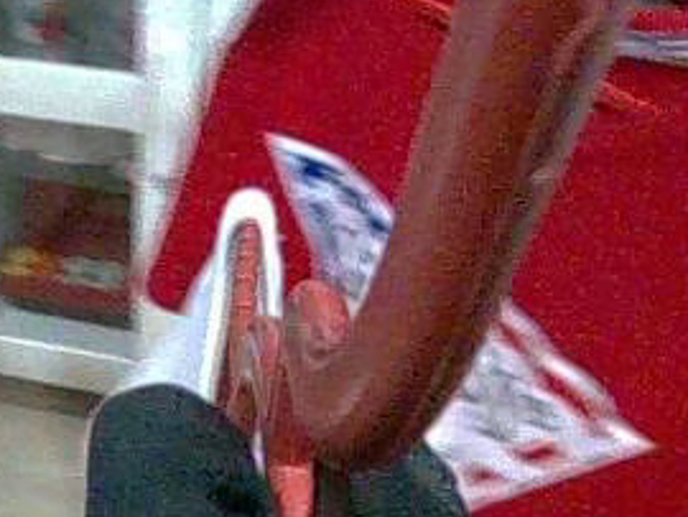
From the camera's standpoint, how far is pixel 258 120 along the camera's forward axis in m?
0.541

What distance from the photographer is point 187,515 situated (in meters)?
0.068

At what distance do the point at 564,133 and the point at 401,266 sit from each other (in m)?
0.012

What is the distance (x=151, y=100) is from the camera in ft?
3.635

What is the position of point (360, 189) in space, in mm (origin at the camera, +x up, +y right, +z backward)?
(32, 6, -500)

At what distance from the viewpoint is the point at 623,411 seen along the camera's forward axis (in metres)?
0.412

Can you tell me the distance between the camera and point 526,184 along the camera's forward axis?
6.0 centimetres

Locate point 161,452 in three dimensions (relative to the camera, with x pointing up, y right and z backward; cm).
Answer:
(-1.5, -1.4, -7.7)

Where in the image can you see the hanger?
(493, 128)

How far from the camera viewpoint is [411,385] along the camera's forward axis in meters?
0.061

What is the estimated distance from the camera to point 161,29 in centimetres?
106.9

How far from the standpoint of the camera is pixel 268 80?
0.531 metres

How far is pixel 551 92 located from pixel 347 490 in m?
0.030
